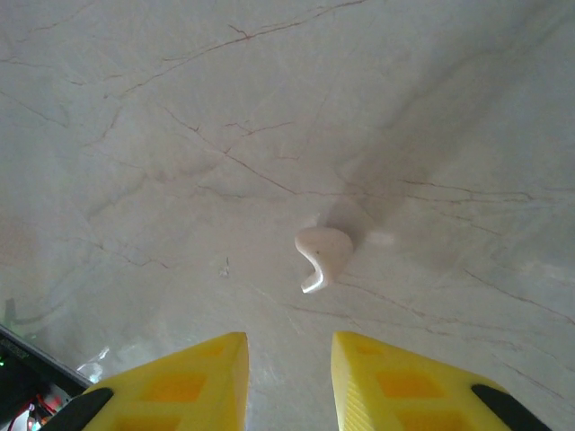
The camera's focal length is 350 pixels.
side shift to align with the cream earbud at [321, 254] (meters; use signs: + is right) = 0.01
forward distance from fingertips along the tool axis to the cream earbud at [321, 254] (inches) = 1
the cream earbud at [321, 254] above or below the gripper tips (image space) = above
